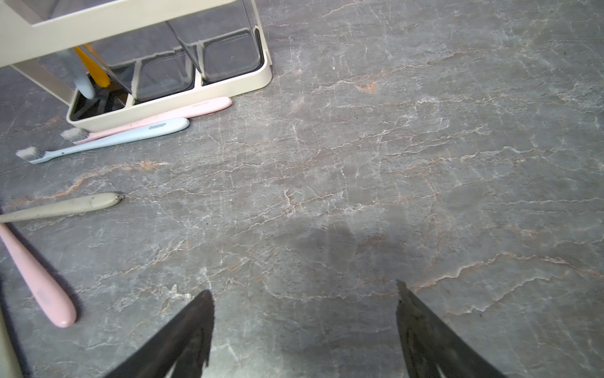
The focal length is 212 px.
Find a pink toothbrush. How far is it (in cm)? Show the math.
Location: (184, 112)
Edges: (65, 138), (231, 103)
Apparent span = √((231 − 65)² + (138 − 103)²) = 170 px
True span ≈ 18.4 cm
Distance from the camera = focal length × true span ÷ apparent span = 212 × 18.4 ÷ 170 = 22.9 cm
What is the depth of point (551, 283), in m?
0.14
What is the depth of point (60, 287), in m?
0.17
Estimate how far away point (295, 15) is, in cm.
28.9
